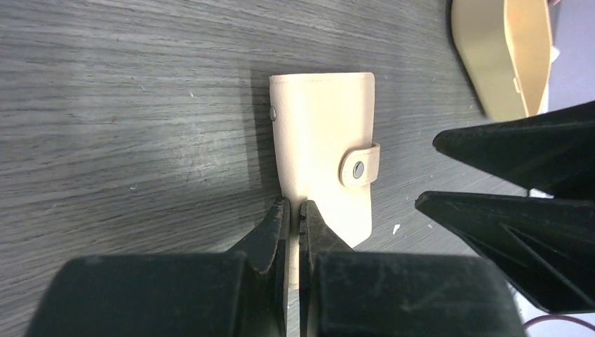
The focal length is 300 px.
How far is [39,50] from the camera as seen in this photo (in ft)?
0.296

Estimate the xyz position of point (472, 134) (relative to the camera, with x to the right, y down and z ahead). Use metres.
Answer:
(0.095, -0.020, 0.163)

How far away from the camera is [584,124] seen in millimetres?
136

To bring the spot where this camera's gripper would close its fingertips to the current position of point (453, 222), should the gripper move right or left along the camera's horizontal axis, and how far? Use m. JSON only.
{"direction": "right", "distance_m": 0.080}

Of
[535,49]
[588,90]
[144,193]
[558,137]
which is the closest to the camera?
[144,193]

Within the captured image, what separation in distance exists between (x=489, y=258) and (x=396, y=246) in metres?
0.103

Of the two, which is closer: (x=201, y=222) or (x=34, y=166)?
(x=34, y=166)

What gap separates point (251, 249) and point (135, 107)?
0.226ft

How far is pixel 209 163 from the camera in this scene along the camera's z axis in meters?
0.132

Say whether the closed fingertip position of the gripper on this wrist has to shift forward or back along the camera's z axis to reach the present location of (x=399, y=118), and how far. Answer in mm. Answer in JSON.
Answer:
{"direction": "forward", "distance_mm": 79}

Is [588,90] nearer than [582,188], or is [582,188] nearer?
[582,188]

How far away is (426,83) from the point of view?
24.9 cm

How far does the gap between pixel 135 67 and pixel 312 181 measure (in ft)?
0.287

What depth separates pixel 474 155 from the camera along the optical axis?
17.2cm

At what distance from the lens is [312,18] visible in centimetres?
15.9

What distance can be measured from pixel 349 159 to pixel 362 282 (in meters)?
0.130

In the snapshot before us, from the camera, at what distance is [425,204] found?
15.2cm

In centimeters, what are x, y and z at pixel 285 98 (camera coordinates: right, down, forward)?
(-0.5, -3.1, 13.1)

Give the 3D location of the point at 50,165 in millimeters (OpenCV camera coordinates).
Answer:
(-79, -2, 95)

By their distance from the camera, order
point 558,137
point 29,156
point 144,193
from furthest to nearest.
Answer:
point 558,137, point 144,193, point 29,156

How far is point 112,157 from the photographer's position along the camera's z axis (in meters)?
0.107

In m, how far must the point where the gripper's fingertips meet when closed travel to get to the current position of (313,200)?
0.011

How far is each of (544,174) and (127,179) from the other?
20.4 cm

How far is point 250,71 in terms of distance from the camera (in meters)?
0.139

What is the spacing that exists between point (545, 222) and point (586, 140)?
0.172ft

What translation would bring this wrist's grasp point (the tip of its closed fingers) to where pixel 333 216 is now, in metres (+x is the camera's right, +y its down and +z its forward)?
(0.022, 0.007, 0.014)

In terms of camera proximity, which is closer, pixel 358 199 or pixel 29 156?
pixel 29 156
